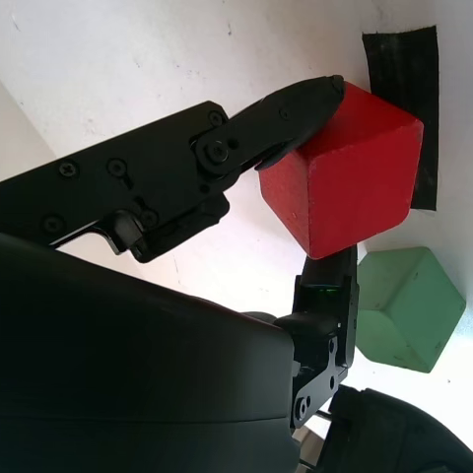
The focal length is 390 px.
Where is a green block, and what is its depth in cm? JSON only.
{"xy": [412, 307], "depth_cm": 20.1}
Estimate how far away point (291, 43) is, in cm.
17.8
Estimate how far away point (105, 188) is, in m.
0.08
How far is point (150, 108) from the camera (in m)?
0.30
